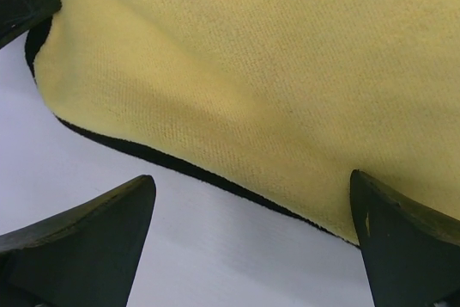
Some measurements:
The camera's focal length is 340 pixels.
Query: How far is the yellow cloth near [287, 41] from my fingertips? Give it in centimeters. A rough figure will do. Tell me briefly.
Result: Measured at the fingertips, my distance to the yellow cloth near [287, 41] is 6 centimetres.
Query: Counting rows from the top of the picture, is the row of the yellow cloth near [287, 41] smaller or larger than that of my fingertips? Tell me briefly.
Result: The row number is smaller for the yellow cloth near [287, 41].
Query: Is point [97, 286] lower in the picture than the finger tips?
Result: Yes.
